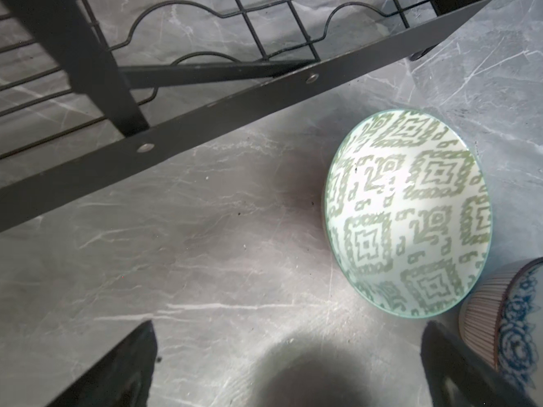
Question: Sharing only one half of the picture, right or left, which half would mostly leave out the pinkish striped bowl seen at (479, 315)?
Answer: Left.

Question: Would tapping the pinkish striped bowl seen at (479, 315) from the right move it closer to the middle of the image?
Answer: Yes.

